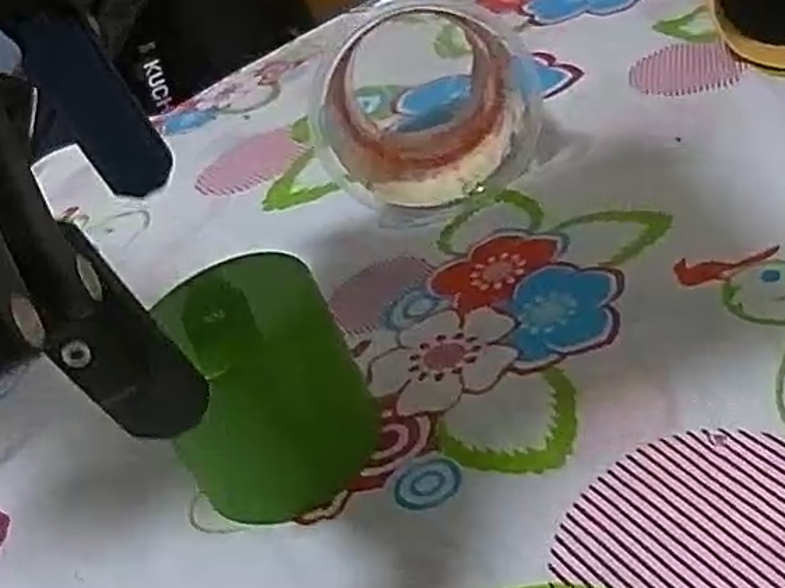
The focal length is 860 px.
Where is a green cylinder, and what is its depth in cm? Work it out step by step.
Pixel: (294, 416)
Opposite edges: (201, 273), (316, 508)
Apparent span = √((316 - 201)² + (508 - 273)²) = 262 px
Physical span ≈ 6.2 cm
Depth = focal length · physical span / apparent span = 860 · 6.2 / 262 = 20.4 cm
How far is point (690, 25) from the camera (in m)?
0.372
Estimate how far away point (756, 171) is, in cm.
26.2
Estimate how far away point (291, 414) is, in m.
0.186
